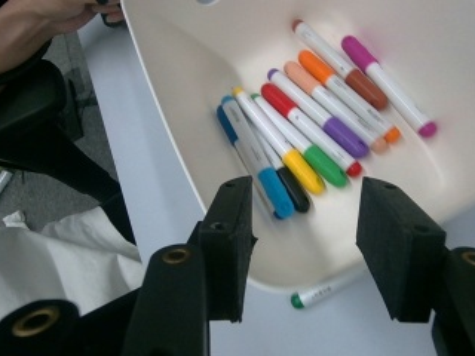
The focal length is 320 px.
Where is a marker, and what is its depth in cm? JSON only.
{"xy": [361, 55], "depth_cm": 30.8}
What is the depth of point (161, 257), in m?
0.07
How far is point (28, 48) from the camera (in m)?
0.38
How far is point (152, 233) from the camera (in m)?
0.34
